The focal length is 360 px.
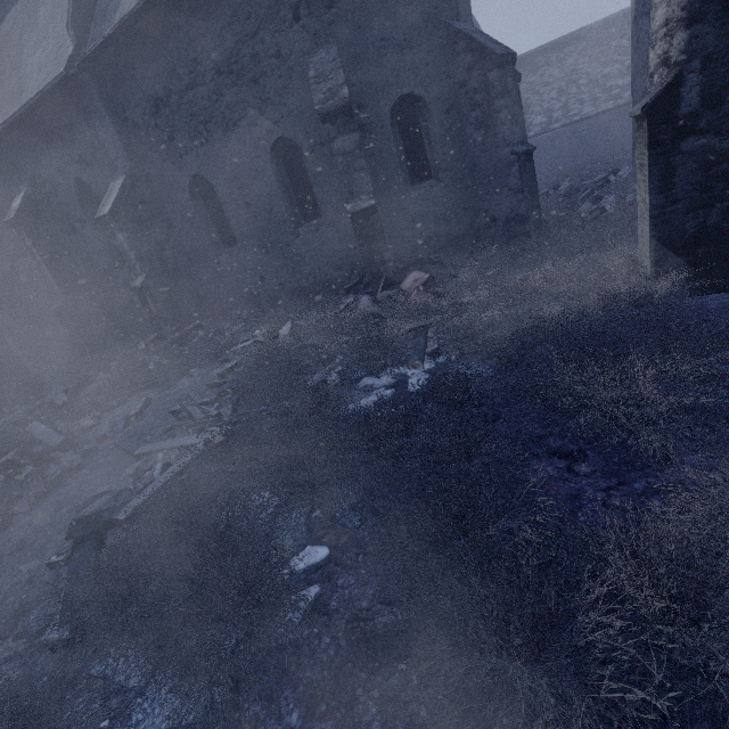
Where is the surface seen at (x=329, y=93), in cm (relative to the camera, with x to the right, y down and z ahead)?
(-66, -512, 690)

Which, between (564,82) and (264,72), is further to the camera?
(564,82)

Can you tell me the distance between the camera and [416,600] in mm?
1942

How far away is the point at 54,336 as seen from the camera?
15.1 meters

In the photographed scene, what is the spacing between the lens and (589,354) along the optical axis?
3402mm

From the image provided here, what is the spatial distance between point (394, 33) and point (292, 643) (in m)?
10.3

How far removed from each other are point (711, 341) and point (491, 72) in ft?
24.6

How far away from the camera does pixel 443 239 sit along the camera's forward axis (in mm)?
9359

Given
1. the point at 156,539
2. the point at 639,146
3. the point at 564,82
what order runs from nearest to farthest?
the point at 156,539, the point at 639,146, the point at 564,82

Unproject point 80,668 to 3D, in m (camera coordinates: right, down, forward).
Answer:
(-1.97, 2.10, 2.52)

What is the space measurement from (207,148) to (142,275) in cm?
379

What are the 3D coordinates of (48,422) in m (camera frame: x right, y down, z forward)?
(-6.14, 1.12, 7.08)

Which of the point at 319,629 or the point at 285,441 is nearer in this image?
the point at 319,629

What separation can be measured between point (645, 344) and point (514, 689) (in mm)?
2960

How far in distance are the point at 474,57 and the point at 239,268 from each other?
7.62m

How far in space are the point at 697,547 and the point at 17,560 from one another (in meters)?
5.94

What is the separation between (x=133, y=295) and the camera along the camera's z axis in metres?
12.4

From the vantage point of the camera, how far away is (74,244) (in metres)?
12.2

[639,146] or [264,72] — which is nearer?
[639,146]

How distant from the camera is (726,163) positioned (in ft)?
13.0

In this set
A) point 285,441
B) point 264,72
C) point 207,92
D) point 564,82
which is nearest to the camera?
point 285,441

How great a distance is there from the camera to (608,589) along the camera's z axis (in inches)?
72.1

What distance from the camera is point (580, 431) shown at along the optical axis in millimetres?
2877
